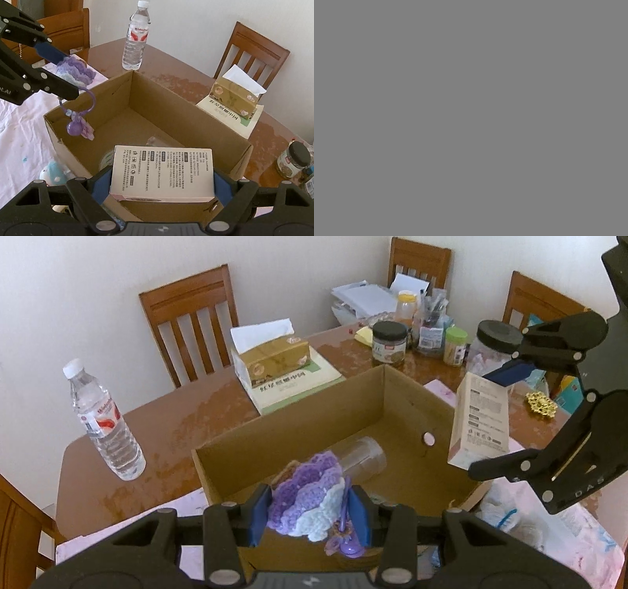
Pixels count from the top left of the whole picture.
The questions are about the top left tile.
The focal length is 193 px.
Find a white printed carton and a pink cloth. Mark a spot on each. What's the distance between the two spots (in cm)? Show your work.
White printed carton: pixel (162, 173), depth ≈ 13.1 cm
Pink cloth: pixel (2, 134), depth ≈ 31.6 cm
Gap in the image plane ≈ 35.7 cm
Depth gap = 31.6 - 13.1 = 18.5 cm
Distance = √(gap in the image plane² + depth gap²) = √(35.7² + 18.5²) = 40.2 cm
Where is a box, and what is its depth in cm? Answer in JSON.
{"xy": [185, 113], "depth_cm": 36.7}
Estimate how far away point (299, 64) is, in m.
0.912
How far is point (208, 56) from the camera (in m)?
1.289
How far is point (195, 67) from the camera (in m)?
1.396
